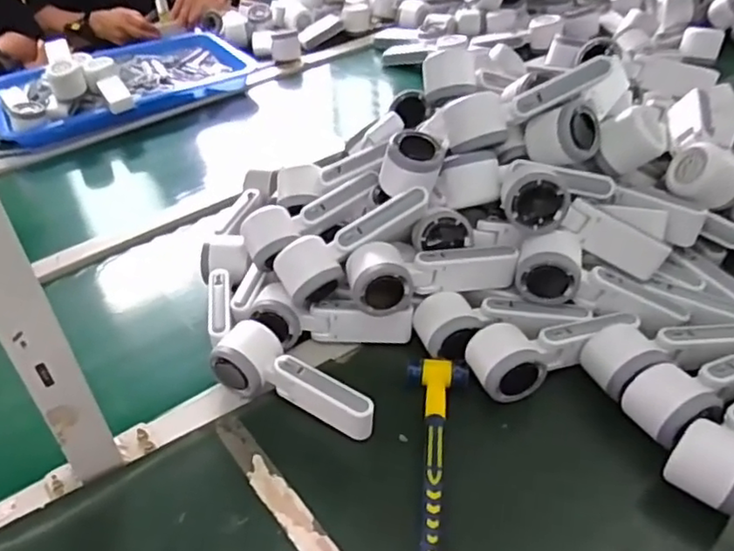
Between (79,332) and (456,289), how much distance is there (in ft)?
1.43

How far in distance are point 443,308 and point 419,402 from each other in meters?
0.10

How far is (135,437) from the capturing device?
0.56 meters

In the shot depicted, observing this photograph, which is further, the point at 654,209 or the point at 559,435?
the point at 654,209

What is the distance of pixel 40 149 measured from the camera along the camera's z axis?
1.01 meters

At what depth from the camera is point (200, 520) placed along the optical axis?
0.50 meters

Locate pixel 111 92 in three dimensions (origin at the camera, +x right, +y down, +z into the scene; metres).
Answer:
(-0.440, -0.313, 1.059)

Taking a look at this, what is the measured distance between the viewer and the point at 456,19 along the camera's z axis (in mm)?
1303

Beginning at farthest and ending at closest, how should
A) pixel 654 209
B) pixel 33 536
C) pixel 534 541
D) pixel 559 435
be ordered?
pixel 654 209 > pixel 559 435 > pixel 534 541 > pixel 33 536

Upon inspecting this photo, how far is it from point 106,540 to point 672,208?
61.4 centimetres

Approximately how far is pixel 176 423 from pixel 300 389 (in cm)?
12.7

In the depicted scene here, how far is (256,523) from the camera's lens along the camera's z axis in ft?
1.64

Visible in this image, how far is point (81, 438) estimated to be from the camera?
1.607 feet

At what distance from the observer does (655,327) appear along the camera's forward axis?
0.63 m

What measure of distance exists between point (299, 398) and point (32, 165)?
729mm

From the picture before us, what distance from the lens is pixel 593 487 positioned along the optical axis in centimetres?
54.9

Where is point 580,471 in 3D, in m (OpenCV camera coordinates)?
(0.183, 0.171, 0.564)

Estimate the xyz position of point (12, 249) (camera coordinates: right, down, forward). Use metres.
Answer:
(-0.230, -0.017, 0.388)

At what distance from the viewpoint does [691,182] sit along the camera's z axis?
68.0cm

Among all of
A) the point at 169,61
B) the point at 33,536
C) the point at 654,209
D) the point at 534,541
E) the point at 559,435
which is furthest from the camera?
the point at 169,61

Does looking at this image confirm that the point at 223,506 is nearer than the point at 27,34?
Yes

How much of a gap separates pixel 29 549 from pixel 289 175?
481 mm
